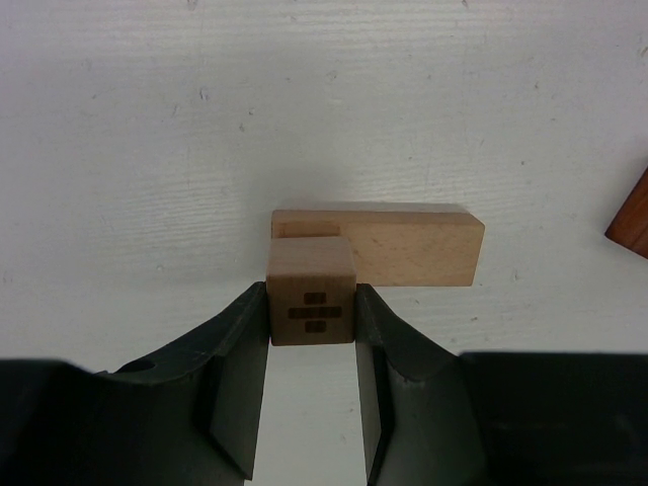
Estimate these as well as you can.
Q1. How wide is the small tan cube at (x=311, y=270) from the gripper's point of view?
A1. 0.029 m or so.

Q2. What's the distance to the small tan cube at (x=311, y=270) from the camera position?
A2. Maybe 0.129 m.

